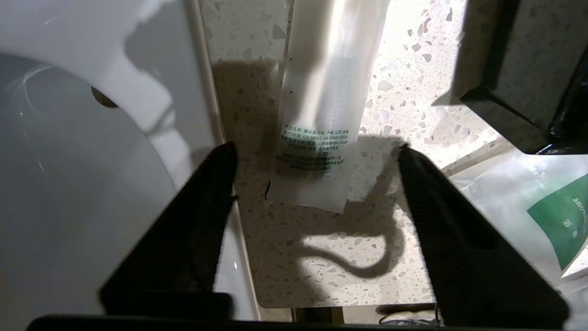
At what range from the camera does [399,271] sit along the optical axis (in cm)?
16.3

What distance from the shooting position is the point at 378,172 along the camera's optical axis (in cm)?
13.5

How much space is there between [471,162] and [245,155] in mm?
99

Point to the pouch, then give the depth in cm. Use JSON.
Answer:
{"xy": [551, 216], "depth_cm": 11.3}

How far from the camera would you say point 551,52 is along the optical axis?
8.0 cm

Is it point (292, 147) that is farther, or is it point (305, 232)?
point (305, 232)

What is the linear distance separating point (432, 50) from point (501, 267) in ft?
0.258

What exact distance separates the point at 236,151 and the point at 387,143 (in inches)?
2.55

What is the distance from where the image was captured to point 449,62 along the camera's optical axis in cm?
11.3

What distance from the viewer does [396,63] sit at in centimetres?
11.3

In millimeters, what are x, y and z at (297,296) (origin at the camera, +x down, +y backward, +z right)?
(74, -174, 0)

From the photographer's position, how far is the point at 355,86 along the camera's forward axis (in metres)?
0.106

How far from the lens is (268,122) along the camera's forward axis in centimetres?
12.5

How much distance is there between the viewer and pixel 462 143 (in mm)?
128

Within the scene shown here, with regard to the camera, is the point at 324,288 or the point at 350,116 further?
the point at 324,288

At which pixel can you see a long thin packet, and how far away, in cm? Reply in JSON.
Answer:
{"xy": [321, 92], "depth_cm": 10.4}

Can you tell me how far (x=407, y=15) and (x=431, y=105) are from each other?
0.035m

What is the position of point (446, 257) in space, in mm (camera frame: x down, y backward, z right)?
(25, -85, 43)
